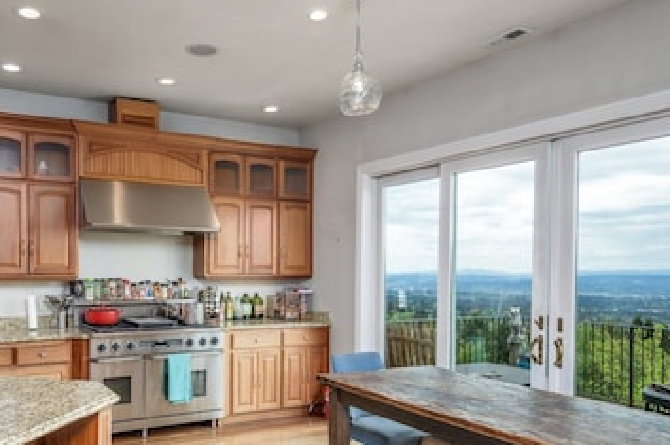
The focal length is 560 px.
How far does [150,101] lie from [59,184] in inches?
43.0

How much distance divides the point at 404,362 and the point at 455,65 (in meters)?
2.40

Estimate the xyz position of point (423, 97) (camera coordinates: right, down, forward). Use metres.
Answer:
(0.64, -0.96, 4.70)

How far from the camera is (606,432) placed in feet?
7.34

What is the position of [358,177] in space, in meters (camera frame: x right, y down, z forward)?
(0.17, -0.40, 5.27)

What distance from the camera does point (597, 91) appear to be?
3.64 m

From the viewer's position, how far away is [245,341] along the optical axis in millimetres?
4907

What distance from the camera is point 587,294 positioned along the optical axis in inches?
145

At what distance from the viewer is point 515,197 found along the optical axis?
13.5 feet

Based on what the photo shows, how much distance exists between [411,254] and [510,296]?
102cm

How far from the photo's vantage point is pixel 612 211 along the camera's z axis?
11.9 ft

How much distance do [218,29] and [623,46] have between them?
2.28 meters

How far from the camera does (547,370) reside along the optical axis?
3.76 m

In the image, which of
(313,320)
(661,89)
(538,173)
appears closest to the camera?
(661,89)

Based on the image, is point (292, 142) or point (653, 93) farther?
point (292, 142)

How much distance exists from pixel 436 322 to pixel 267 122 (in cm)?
266

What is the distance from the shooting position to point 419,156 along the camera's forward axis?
4667 millimetres

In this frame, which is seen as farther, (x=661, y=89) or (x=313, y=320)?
(x=313, y=320)

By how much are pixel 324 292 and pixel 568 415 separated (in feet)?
11.0

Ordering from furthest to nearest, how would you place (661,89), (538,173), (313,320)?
(313,320)
(538,173)
(661,89)

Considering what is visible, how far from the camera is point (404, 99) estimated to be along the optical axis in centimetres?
486

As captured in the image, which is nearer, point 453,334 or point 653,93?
point 653,93

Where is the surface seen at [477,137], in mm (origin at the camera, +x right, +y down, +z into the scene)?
(953, -576, 4245)
